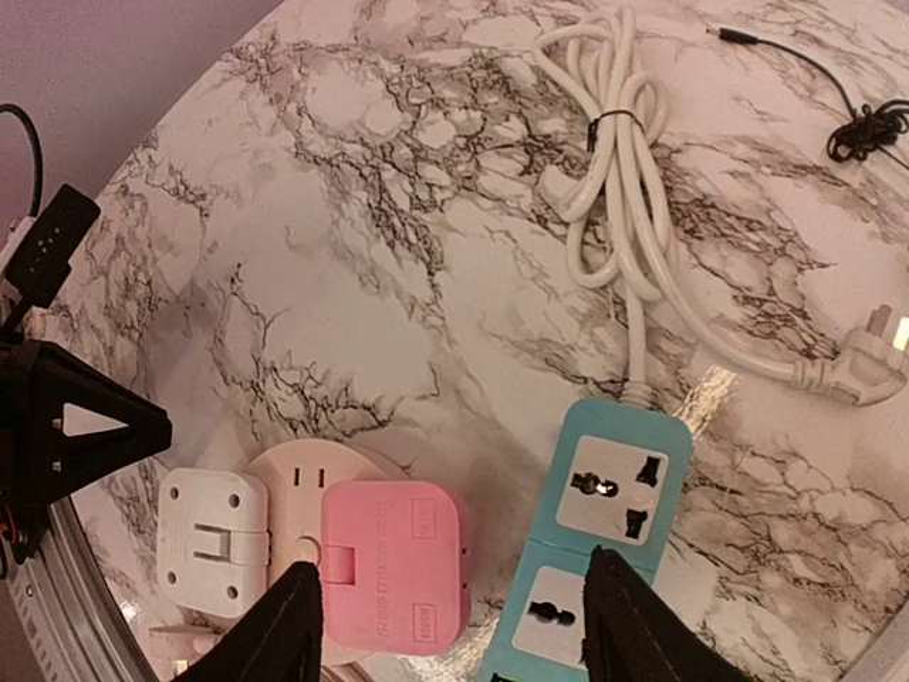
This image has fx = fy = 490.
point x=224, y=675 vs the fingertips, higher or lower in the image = lower
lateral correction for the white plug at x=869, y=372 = right
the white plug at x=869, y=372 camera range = 144 millimetres
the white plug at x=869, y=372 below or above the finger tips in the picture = above
